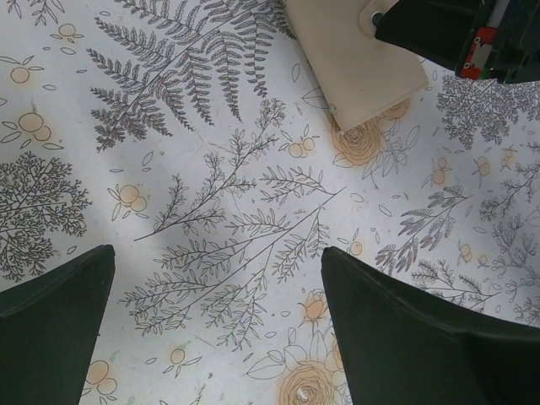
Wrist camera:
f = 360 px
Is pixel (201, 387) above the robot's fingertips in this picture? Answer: No
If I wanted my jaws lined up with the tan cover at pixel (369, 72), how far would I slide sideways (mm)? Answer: Right 96mm
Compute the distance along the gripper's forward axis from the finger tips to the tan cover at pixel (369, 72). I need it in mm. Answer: 133mm
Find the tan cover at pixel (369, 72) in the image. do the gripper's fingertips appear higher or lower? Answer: Lower
